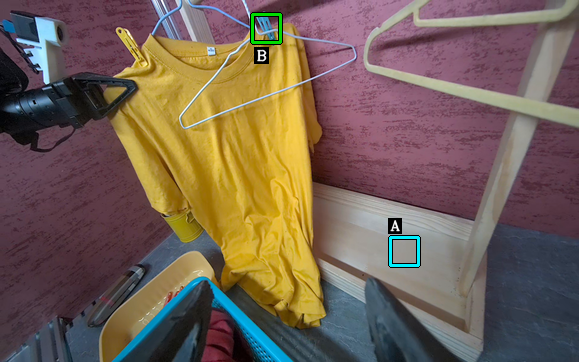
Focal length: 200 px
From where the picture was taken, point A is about 0.466 metres away.
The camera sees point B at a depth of 0.393 metres.
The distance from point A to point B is 0.534 metres.
